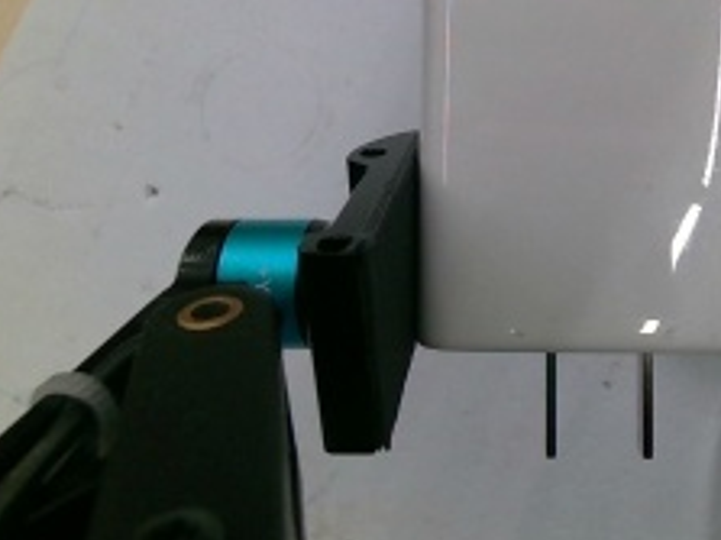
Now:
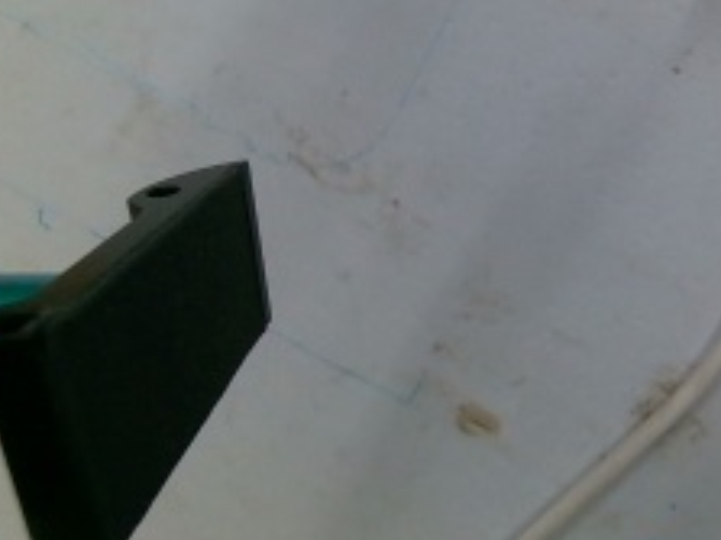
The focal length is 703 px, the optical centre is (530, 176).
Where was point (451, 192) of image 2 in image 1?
[398, 532]
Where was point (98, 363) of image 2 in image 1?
on the gripper
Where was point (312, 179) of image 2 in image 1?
hidden
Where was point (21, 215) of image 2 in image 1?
out of view
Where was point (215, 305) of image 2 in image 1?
on the gripper
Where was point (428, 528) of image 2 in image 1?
out of view
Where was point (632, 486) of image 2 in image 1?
out of view
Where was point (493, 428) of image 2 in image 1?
out of view
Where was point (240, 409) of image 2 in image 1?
out of view
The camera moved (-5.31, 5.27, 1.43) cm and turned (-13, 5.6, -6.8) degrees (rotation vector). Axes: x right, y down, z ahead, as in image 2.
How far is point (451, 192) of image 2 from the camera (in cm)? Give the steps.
Match in image 1: (398, 532)
Lens distortion: small
Without the rotation = (398, 532) rotated by (13, -5.6, 6.8) degrees = (309, 335)
Shift in y = 335 - 192 = 143 px
Pixels from centre = 335 - 176 = 159 px
Depth = (focal length · move down - pixels from centre · move ahead) / shift = (703 · 5.27 - 159 · 1.43) / 143 = (3704.81 - 227.37) / 143 = 3477.44 / 143 = 24.3 cm
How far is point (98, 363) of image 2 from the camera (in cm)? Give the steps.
Match in image 1: it moves with the camera, so can't triangulate
Depth by eye ≈ 6.4 cm
